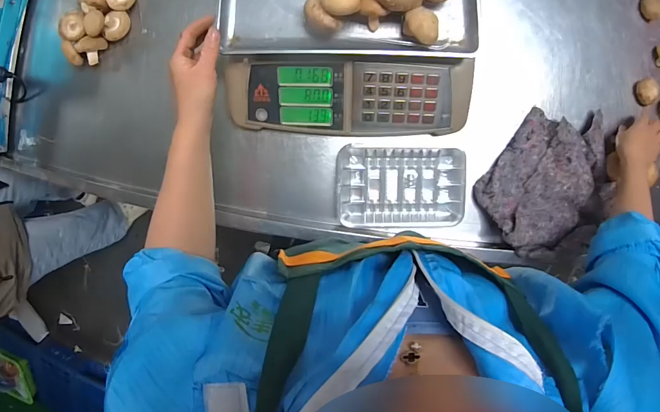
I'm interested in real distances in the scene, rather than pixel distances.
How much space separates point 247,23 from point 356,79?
0.162 meters

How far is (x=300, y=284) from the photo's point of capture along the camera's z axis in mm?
305

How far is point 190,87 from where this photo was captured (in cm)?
39.5

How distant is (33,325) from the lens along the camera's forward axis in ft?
5.517

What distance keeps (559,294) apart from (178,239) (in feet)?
1.223

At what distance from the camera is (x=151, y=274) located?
0.370m

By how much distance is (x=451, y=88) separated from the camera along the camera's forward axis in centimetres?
50.0

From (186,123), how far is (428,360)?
13.12 inches

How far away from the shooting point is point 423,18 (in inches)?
15.90

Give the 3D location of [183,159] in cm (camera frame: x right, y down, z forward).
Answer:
(-16.1, -4.8, 41.3)

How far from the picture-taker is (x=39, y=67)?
1.994 feet

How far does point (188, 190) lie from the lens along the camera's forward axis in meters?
0.420

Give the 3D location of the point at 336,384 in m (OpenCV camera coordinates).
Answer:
(0.004, 0.099, 0.203)

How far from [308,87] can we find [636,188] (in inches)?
19.28

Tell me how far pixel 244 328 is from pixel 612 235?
0.436 m

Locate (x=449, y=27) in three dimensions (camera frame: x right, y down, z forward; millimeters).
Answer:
(151, -214, 439)

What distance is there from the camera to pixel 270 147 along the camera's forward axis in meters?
0.589

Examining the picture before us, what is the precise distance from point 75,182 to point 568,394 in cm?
72.9
